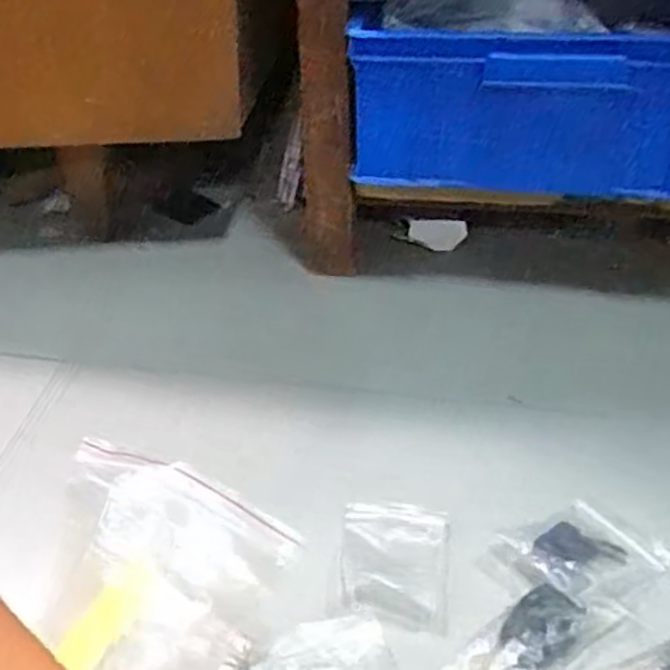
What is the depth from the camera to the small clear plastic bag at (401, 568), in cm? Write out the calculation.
Opposite edges: (404, 504), (405, 629)
True size across the view: about 8.1 cm
Size in pixels = sqrt((405 - 404)^2 + (629 - 504)^2) = 125 px
Focal length: about 800 px
Distance = focal length * true size / size in pixels = 800 * 8.1 / 125 = 51.8 cm
